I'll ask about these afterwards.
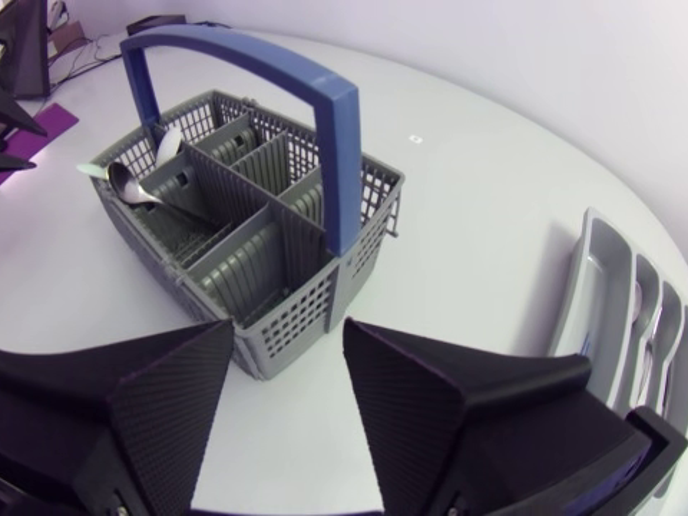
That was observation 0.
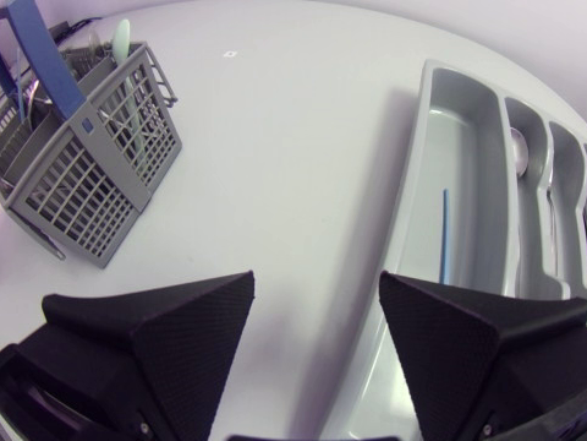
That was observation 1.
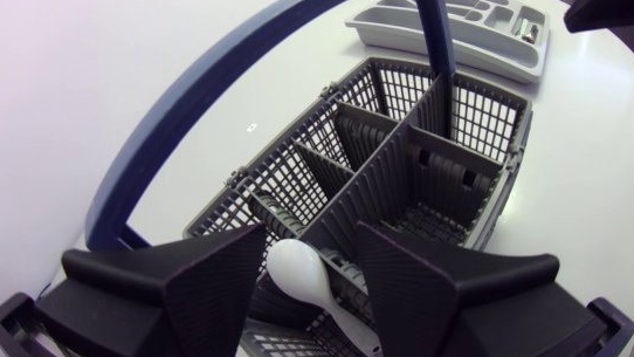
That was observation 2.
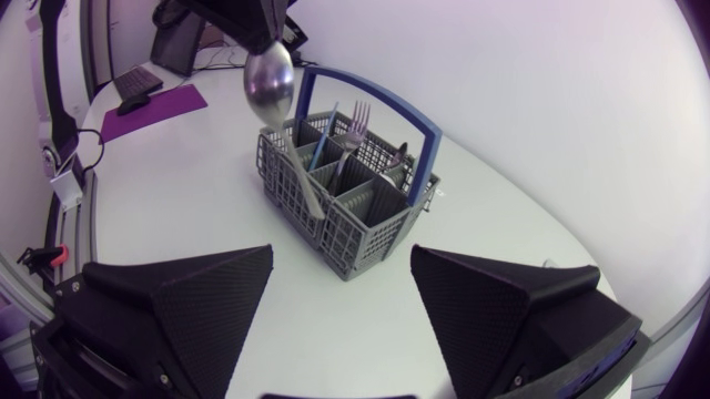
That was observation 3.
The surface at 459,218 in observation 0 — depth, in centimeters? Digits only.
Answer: 36.3
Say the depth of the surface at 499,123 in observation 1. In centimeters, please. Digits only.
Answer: 19.4
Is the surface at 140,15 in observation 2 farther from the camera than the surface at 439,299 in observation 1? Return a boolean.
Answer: True
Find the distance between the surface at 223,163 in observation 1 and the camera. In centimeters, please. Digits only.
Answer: 24.5
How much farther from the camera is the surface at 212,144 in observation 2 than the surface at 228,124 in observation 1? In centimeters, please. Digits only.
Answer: 17.4
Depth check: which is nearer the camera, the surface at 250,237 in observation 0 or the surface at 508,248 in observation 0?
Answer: surface at 250,237 in observation 0
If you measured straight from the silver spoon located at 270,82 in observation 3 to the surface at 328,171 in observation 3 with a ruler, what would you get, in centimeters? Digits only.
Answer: 23.4
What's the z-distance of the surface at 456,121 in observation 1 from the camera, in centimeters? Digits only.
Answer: 25.9
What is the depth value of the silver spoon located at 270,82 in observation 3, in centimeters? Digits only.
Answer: 9.2
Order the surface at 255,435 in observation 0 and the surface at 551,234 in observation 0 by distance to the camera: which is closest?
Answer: surface at 255,435 in observation 0
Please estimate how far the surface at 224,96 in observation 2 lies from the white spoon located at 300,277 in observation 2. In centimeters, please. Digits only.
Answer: 51.7
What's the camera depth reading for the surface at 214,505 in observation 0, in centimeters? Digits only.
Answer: 17.9
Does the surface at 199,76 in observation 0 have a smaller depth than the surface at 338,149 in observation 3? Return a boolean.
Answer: False
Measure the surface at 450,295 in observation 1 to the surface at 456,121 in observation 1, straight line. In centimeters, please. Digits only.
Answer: 27.3
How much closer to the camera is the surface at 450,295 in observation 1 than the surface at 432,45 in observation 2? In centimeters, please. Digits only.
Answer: 8.7
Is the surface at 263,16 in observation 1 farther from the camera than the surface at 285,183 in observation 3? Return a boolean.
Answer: True
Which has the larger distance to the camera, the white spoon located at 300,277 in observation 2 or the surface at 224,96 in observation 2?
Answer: surface at 224,96 in observation 2
